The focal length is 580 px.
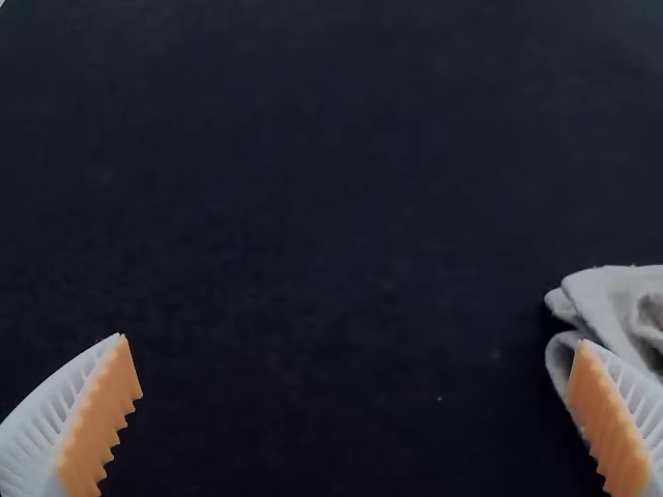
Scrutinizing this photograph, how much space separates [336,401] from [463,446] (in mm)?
53

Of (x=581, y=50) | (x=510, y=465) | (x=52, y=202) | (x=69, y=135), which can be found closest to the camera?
(x=510, y=465)

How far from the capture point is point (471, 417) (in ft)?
0.717

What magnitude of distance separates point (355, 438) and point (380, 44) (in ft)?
0.893

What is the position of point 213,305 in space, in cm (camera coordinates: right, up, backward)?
(-5.7, -1.9, -22.2)

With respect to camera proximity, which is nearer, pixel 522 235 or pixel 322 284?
pixel 322 284

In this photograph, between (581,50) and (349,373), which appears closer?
(349,373)

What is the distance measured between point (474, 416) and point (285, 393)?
0.076 metres

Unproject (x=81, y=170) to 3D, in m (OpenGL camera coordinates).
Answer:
(-0.134, 0.043, -0.246)

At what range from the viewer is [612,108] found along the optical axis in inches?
16.07

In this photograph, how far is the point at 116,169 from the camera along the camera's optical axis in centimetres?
25.1

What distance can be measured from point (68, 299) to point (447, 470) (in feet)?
0.540

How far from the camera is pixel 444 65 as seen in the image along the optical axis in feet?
1.221

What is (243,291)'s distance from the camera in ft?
0.752

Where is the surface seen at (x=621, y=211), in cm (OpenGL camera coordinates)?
(16.7, 3.0, -32.6)

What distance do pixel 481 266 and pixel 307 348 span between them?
0.318 ft

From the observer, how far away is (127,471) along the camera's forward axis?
17.3cm

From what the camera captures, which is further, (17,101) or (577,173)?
(577,173)

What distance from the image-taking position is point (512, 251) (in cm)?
28.0

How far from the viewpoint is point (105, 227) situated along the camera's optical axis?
0.230 metres

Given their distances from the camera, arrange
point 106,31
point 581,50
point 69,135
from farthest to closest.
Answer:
point 581,50
point 106,31
point 69,135

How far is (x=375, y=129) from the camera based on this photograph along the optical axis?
0.310m

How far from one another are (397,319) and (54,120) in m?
0.208
